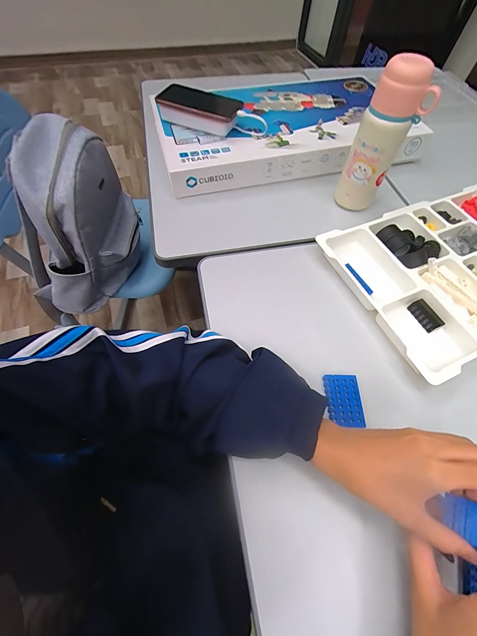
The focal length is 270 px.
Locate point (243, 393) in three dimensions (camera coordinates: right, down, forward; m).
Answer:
(0.005, 0.078, 0.278)

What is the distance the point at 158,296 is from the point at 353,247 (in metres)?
0.855

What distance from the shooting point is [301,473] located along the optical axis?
298 millimetres

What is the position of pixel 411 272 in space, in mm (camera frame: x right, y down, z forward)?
(264, -69, 412)

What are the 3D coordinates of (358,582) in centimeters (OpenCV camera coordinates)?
(11.4, 25.1, 25.6)

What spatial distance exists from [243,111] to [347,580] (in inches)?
27.47

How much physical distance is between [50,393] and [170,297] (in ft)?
3.107

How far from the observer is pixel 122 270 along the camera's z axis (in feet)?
2.345

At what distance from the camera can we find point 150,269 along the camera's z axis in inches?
30.20

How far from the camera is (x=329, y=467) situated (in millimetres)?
250

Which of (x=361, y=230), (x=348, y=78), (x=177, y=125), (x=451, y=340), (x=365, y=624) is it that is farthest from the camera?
(x=348, y=78)

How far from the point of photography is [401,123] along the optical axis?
39.6 cm

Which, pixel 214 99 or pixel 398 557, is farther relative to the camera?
pixel 214 99

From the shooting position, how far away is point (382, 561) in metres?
0.261

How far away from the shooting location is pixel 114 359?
28.9 cm

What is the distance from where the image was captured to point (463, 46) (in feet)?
4.716

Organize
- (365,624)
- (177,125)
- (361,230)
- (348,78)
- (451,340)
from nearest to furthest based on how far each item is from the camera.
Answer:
(365,624) → (451,340) → (361,230) → (177,125) → (348,78)

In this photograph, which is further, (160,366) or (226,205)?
(226,205)

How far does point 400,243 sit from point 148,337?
0.406 m

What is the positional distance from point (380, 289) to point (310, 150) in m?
0.312

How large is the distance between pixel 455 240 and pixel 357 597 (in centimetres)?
52.1

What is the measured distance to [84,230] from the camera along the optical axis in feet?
1.688
